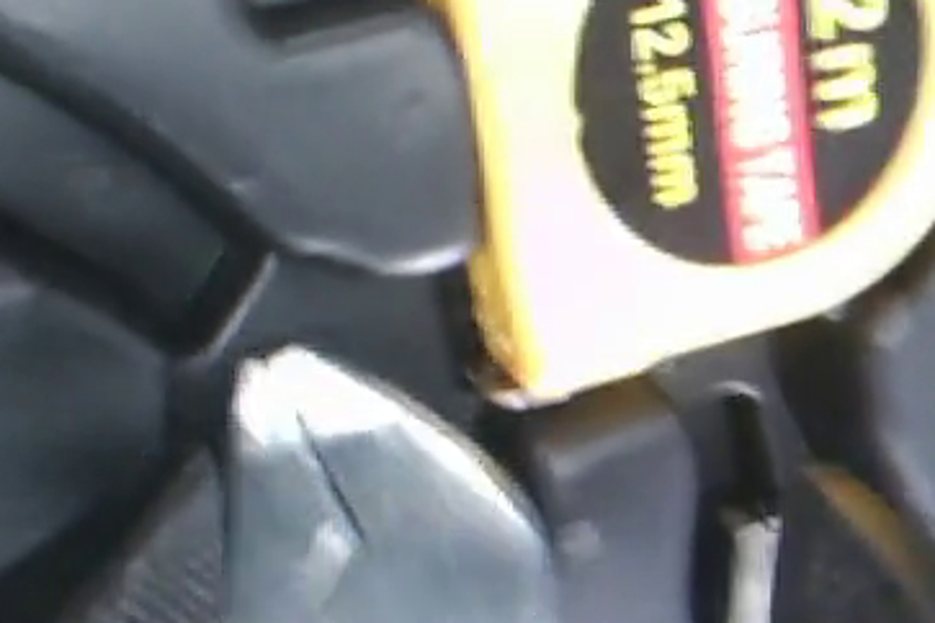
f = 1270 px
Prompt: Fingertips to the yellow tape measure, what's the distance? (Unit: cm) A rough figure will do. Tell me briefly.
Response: I'd put it at 6 centimetres.

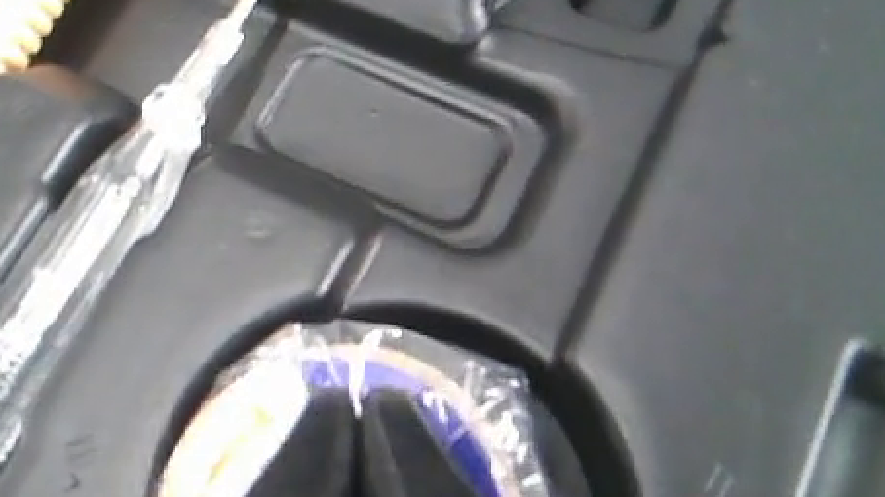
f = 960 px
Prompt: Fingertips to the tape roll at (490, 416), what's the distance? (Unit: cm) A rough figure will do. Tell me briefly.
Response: I'd put it at 2 centimetres.

